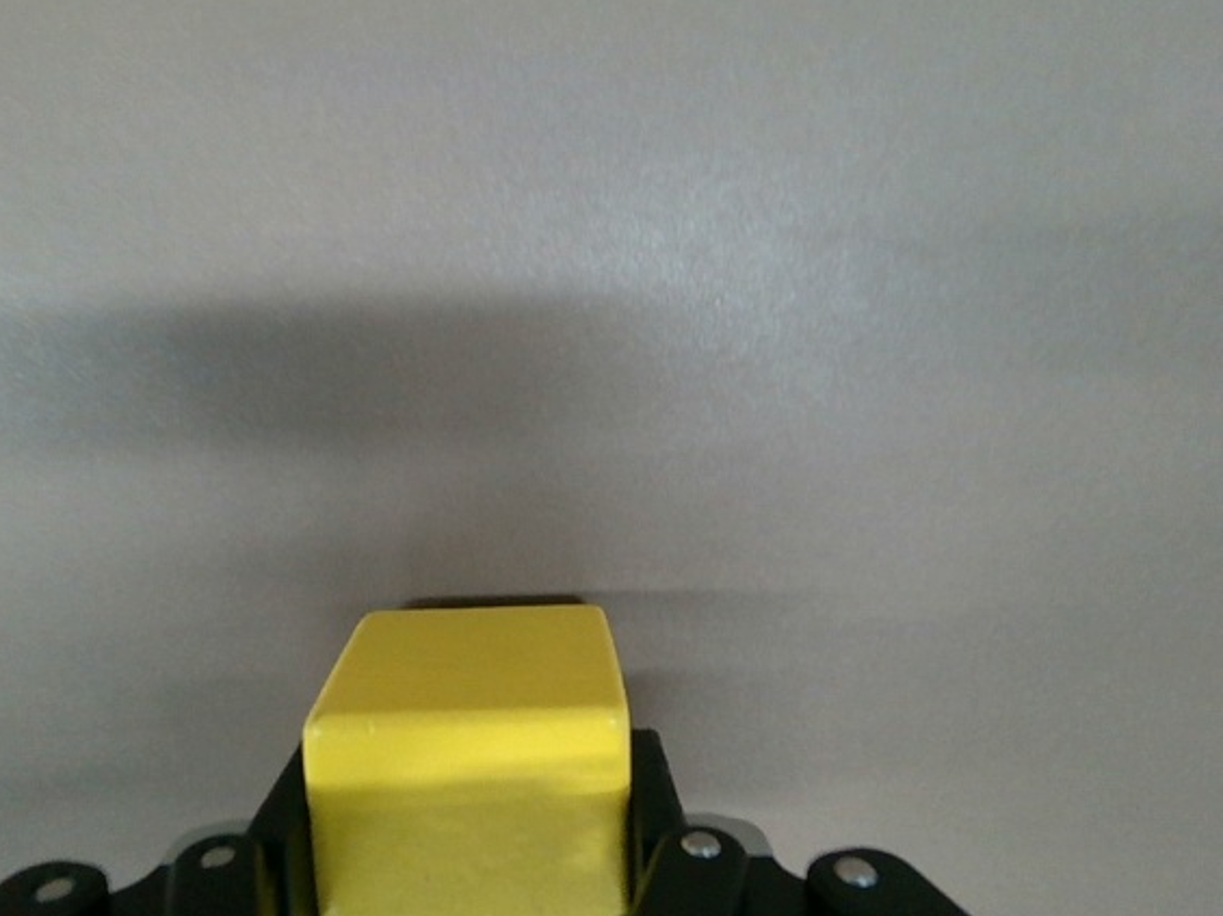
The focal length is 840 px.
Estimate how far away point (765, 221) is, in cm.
16.3
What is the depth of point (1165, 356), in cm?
16.7
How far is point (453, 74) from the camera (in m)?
0.159
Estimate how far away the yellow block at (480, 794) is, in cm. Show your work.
True span: about 4.8 cm
Opposite edges: (308, 794), (626, 794)
Span in pixels = 626 - 308 = 318 px
Distance from the camera = focal length * true span / span in pixels = 840 * 4.8 / 318 = 12.7 cm
